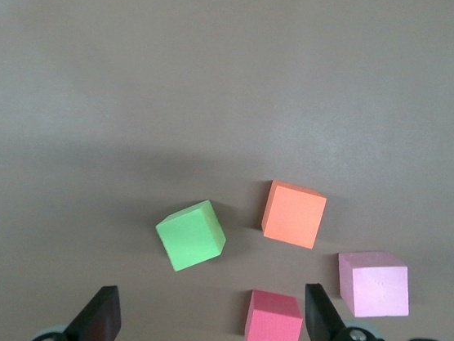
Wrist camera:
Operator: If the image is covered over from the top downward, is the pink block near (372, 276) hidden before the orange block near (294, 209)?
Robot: No.
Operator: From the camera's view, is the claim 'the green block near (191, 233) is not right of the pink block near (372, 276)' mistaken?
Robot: No.
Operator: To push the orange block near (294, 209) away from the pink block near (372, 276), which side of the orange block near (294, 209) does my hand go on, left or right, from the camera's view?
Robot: Right.
